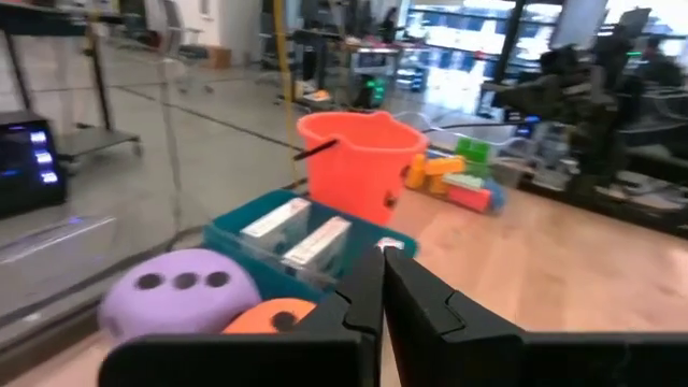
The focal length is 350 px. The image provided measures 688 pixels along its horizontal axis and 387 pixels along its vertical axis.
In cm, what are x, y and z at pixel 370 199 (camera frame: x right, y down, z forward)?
(2.8, 0.3, 42.5)

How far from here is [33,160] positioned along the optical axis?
1.819 meters

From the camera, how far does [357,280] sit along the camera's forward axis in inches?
3.13

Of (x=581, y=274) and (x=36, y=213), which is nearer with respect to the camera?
(x=581, y=274)

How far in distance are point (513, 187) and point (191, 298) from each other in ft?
2.133

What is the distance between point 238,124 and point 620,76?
3.576 metres

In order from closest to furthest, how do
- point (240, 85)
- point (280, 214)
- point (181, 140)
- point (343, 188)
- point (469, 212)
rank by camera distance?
point (280, 214) < point (343, 188) < point (469, 212) < point (181, 140) < point (240, 85)

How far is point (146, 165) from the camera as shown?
2.546 meters

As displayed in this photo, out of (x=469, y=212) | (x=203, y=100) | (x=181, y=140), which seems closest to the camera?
(x=469, y=212)

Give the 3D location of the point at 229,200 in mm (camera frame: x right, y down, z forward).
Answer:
(-756, 22, 2241)

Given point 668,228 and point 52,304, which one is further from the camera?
point 668,228

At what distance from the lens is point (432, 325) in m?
0.060

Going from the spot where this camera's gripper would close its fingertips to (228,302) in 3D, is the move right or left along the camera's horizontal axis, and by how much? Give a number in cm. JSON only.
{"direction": "left", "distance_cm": 8.6}

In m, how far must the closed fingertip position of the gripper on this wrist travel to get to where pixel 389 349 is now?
0.231

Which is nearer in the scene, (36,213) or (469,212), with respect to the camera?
(469,212)

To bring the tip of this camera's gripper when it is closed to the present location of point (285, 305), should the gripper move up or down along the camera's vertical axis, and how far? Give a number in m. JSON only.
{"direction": "down", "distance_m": 0.052}

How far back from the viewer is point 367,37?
486.4 centimetres

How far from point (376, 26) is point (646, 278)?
16.575 ft

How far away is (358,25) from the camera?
15.554ft

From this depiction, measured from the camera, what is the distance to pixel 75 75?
3.441 metres

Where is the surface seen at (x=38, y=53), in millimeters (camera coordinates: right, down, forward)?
(-2941, -1371, 3287)

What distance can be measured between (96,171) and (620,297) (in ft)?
9.316

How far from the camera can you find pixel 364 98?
4937 mm

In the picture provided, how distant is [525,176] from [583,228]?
0.171 metres

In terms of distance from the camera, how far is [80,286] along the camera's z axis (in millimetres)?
257

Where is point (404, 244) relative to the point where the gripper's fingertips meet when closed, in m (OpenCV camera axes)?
(0.047, 0.028, 0.234)

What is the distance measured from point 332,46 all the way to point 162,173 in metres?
3.188
